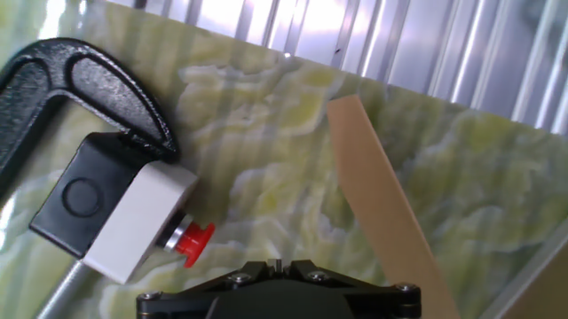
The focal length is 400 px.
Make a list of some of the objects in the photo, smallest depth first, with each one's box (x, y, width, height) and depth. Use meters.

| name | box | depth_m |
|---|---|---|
| red emergency stop button | [175, 222, 40, 46] | 0.274 |
| black metal clamp | [0, 38, 179, 280] | 0.289 |

